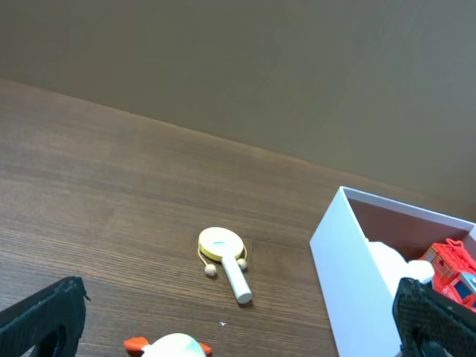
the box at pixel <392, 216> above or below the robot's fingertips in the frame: Above.
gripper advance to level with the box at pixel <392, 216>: 25.6 cm.
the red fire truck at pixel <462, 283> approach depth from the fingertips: 18.3 cm.
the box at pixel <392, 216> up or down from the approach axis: Down.
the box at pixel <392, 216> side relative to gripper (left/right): Right.
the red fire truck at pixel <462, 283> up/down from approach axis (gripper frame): 17.4 cm down.
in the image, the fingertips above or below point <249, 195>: Below.
